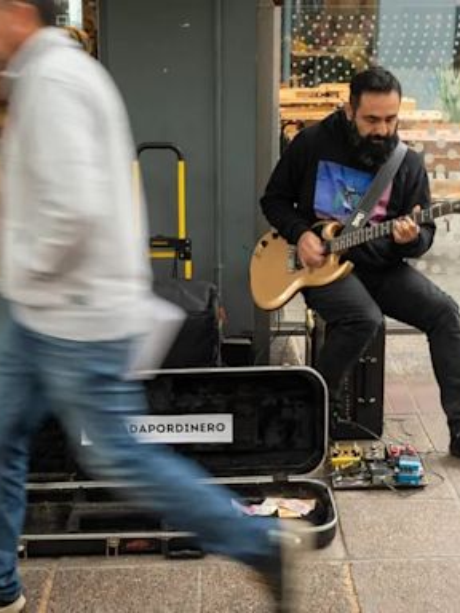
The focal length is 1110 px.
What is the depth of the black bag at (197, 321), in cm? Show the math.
Endpoints: (185, 280), (185, 368)
Physical size ~ 33.2 cm
Size in the image = 368 - 280 = 88 px
Depth = focal length * physical size / size in the image = 1110 * 33.2 / 88 = 418.8 cm
